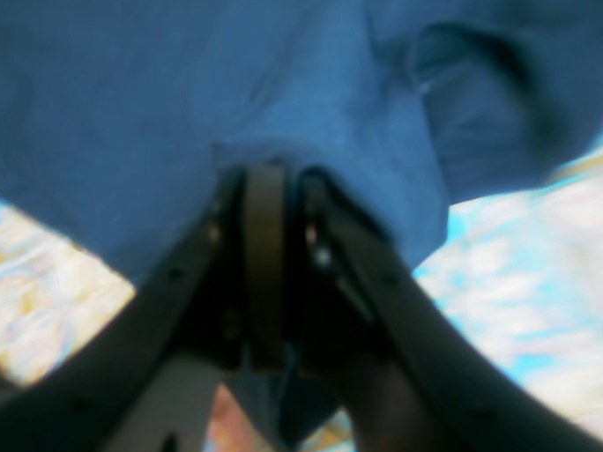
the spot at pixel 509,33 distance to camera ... 24.0 centimetres
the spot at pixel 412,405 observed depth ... 6.4 centimetres
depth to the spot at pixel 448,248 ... 24.9 centimetres
